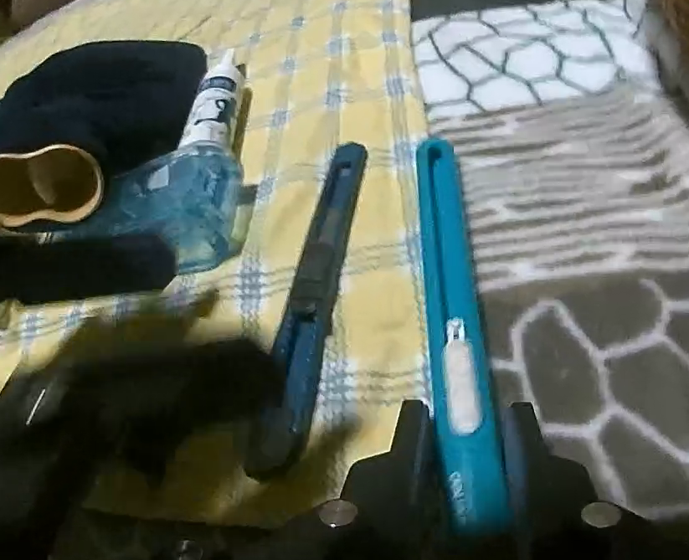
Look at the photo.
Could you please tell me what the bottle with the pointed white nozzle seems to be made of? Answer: It seems to be made of clear plastic.
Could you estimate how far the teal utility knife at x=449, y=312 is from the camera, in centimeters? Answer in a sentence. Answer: The distance from the camera to the teal utility knife at x=449, y=312 comes out to 13.7 centimetres.
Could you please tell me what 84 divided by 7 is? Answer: It is 12.
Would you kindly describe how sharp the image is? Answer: The image is somewhat soft and grainy, with a blurry dark shape at the lower left.
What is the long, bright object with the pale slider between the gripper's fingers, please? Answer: It looks like a utility knife, or box cutter.
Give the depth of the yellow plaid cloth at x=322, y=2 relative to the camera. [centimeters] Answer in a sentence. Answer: The yellow plaid cloth at x=322, y=2 lies at roughly 29.4 centimetres from the camera.
